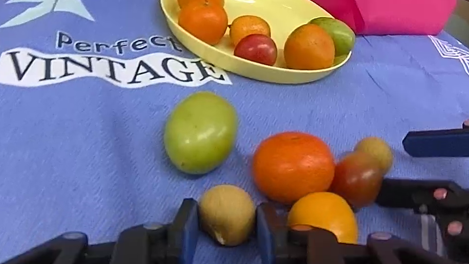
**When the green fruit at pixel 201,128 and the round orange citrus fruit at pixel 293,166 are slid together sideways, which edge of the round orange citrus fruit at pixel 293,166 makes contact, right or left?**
left

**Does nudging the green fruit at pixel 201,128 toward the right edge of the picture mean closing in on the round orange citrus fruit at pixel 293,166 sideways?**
yes

